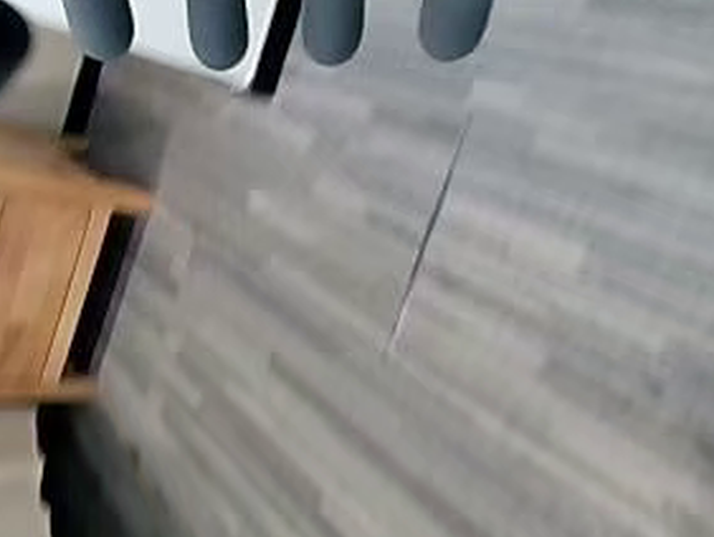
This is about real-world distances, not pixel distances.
How far is the point at (94,31) away from the point at (226,335)?
940 millimeters.
Looking at this photo, what's the depth of the point at (94,31)?
169 millimeters.
Ranking the point at (226,335) and the point at (682,219) by distance from the camera, which comes out farther?
The point at (226,335).
